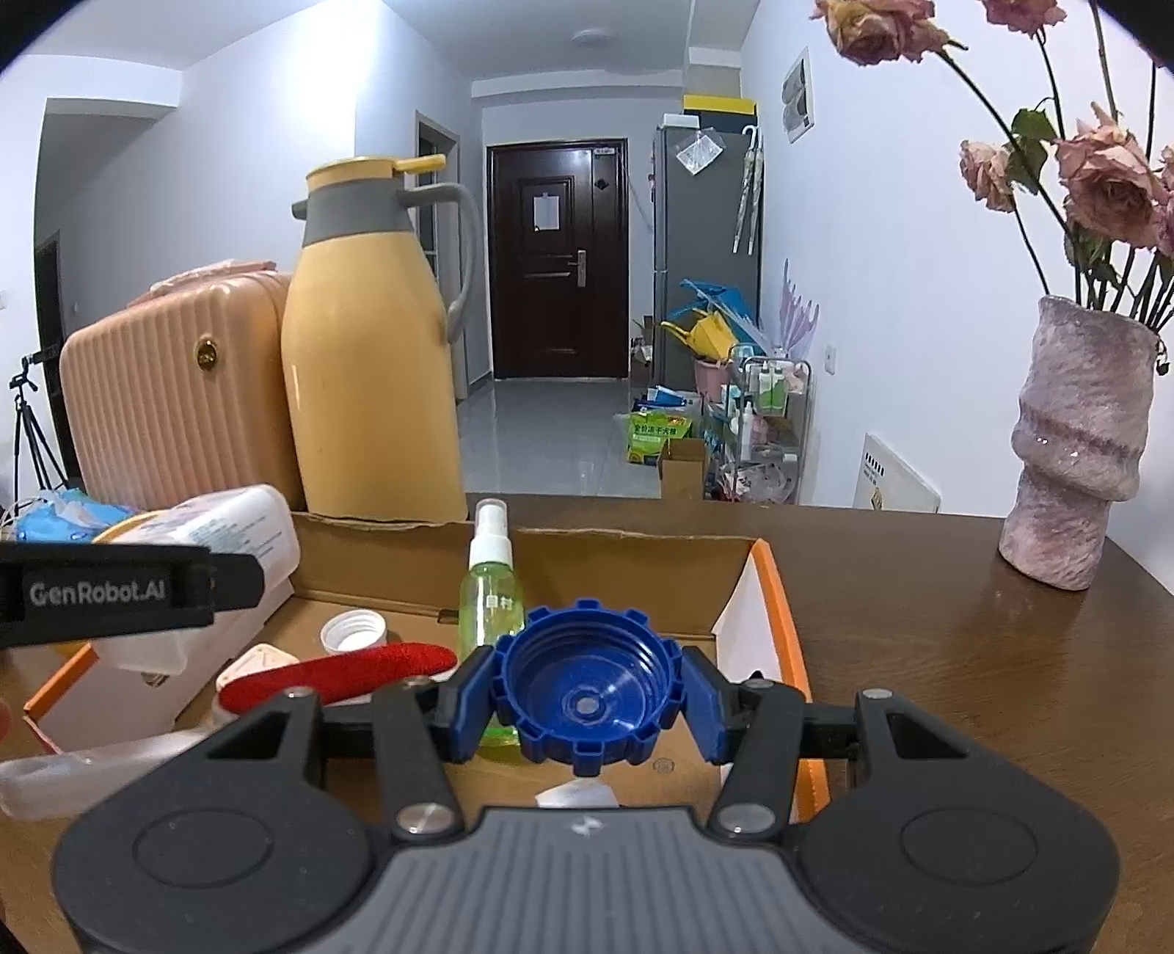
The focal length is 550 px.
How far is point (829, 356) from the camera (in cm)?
158.8
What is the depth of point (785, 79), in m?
1.62
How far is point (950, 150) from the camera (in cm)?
69.6
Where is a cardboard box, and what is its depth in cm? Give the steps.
Position in the image: (682, 461)
Edges: (658, 469), (706, 469)
Apparent size = 706 - 658 = 48 px
Actual size ≈ 18.0 cm
Depth = focal length · actual size / apparent size = 550 · 18.0 / 48 = 206.2 cm
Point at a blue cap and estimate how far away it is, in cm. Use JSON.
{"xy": [588, 687], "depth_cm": 13.9}
